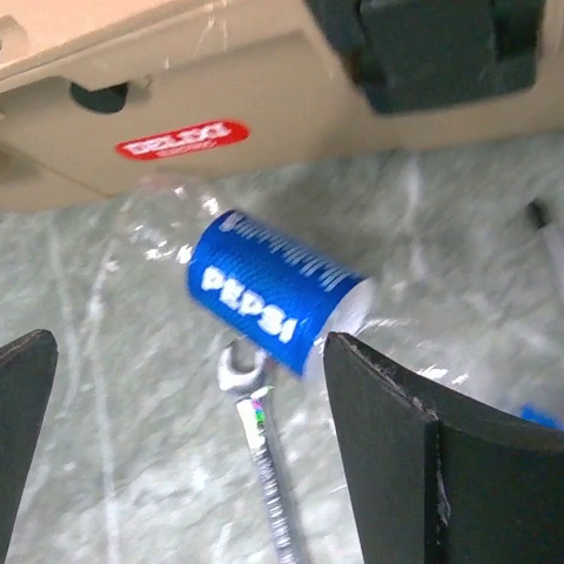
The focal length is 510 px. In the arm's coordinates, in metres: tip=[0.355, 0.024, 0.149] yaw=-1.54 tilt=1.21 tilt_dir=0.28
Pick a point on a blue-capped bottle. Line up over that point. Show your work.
Blue-capped bottle: pixel (267, 282)
Going straight down, the gripper lands at: (348, 375)
Offset right in the image: about -0.016 m
Offset up in the image: about 0.040 m
Image right, in the arm's axes = (cos(yaw), sin(yaw)) = (cos(-1.54), sin(-1.54)) = (0.031, -1.000)
Image up, in the arm's axes = (-sin(yaw), cos(yaw)) = (1.000, 0.031)
Move = offset right * image right + offset up * image up = -0.016 * (0.031, -1.000) + 0.040 * (1.000, 0.031) = (0.040, 0.017) m
Target = tip + move = (0.355, 0.024) + (0.040, 0.017) = (0.395, 0.041) m
Length of the move = sqrt(0.040^2 + 0.017^2) = 0.043 m
Lined up before the move (within 0.02 m)? 0.043 >= 0.02, so no
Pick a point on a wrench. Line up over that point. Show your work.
Wrench: pixel (246, 387)
Going straight down, the gripper lands at: (348, 375)
Offset right in the image: about -0.057 m
Offset up in the image: about -0.004 m
Image right, in the arm's axes = (cos(yaw), sin(yaw)) = (cos(-1.54), sin(-1.54)) = (0.031, -1.000)
Image up, in the arm's axes = (-sin(yaw), cos(yaw)) = (1.000, 0.031)
Move = offset right * image right + offset up * image up = -0.057 * (0.031, -1.000) + (-0.004) * (1.000, 0.031) = (-0.006, 0.057) m
Target = tip + move = (0.355, 0.024) + (-0.006, 0.057) = (0.349, 0.081) m
Length of the move = sqrt((-0.006)^2 + 0.057^2) = 0.057 m
Lined up before the move (within 0.02 m)? 0.057 >= 0.02, so no
